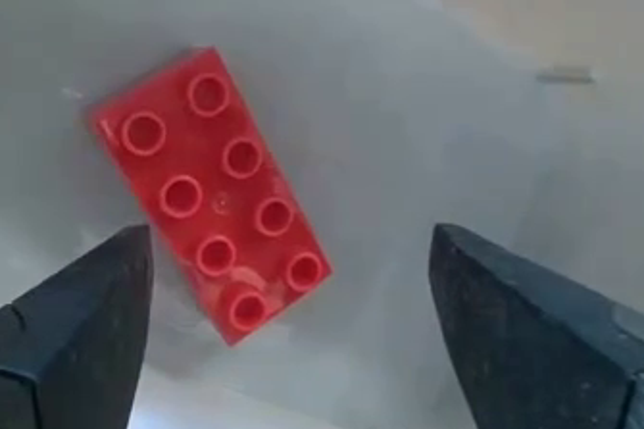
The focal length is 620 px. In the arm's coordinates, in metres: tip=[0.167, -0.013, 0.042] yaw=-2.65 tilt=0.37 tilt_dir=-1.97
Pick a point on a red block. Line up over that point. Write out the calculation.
Red block: pixel (177, 129)
Where the gripper would land: (232, 200)
Gap right in the image: about -0.013 m
Gap up in the image: about 0.017 m
Image right, in the arm's axes = (cos(yaw), sin(yaw)) = (cos(-2.65), sin(-2.65)) = (-0.882, -0.472)
Image up, in the arm's axes = (-sin(yaw), cos(yaw)) = (0.472, -0.882)
Move = gap right * image right + gap up * image up = -0.013 * (-0.882, -0.472) + 0.017 * (0.472, -0.882) = (0.019, -0.009) m
Goal = tip + move = (0.167, -0.013) + (0.019, -0.009) = (0.186, -0.022) m
Length of the move = sqrt(0.019^2 + (-0.009)^2) = 0.021 m
Already lined up (within 0.02 m)? 0.021 >= 0.02, so no
